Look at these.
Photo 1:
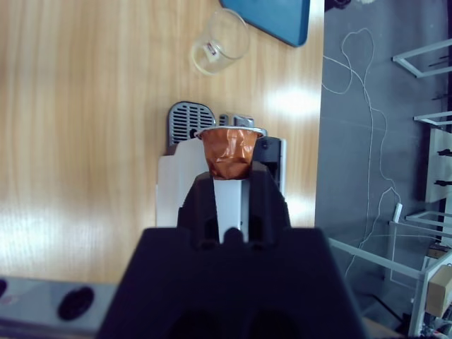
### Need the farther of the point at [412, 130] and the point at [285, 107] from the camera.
the point at [412, 130]

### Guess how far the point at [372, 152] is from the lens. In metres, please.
2.14 metres

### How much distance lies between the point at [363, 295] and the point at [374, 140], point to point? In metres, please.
1.73 metres

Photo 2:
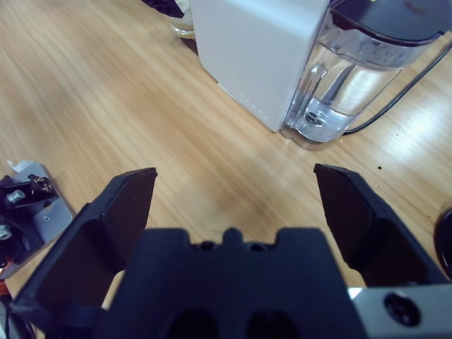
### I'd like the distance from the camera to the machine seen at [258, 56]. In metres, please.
0.22 metres

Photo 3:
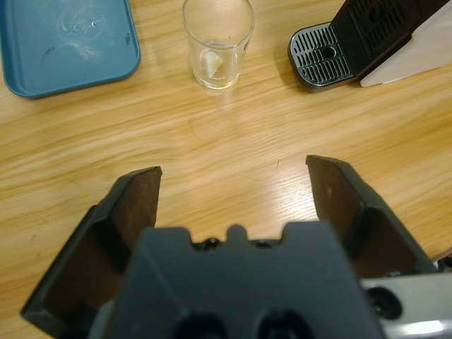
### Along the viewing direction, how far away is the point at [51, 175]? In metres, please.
0.26 metres

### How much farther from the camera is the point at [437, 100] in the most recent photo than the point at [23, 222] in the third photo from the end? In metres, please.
0.05 metres

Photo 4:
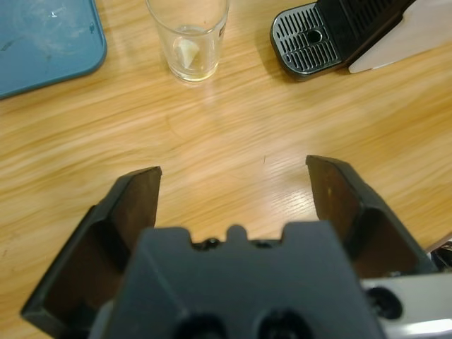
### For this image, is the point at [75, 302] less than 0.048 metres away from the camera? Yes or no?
no

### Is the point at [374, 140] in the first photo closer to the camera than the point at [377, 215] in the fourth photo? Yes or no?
no

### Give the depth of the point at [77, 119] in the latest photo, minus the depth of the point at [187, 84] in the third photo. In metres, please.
-0.04 metres

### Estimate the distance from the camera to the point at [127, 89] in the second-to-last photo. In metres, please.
0.27 metres

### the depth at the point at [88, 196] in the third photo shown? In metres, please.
0.26 metres

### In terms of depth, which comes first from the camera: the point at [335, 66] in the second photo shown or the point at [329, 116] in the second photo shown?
the point at [335, 66] in the second photo shown

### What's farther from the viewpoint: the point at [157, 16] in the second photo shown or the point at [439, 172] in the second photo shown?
the point at [157, 16] in the second photo shown

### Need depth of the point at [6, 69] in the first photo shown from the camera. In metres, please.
0.25 metres

